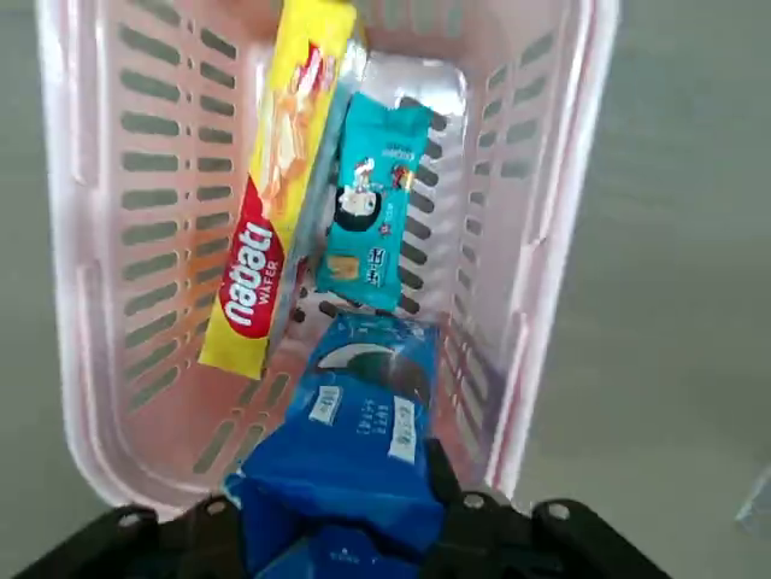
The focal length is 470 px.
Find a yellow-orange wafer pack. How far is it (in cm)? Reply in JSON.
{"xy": [317, 27], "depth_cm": 21.0}
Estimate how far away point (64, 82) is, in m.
0.168
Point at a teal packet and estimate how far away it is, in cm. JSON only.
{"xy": [383, 139], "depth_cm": 28.3}
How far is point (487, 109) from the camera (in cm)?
27.5
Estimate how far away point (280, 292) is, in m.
0.250
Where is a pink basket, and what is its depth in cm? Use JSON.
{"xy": [153, 81], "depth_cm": 20.9}
